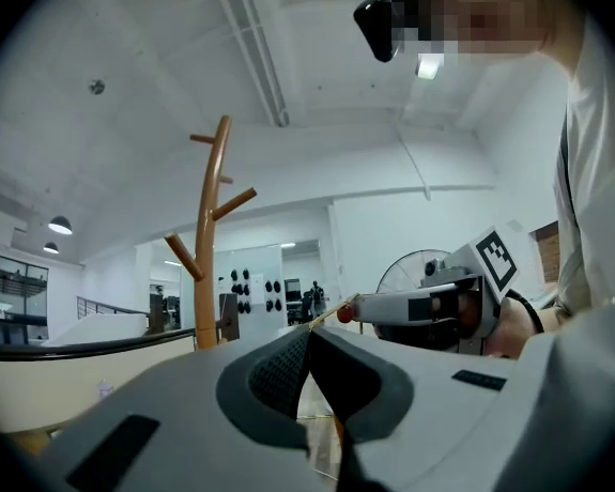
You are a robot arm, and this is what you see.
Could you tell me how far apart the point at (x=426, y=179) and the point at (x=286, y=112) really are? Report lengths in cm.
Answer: 190
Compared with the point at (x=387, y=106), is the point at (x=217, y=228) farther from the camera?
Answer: yep
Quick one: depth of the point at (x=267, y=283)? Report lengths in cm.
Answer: 349
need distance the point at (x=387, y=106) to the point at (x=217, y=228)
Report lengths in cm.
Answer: 423
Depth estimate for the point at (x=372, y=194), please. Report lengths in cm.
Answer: 156
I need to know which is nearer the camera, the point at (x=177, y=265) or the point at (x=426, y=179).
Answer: point at (x=426, y=179)
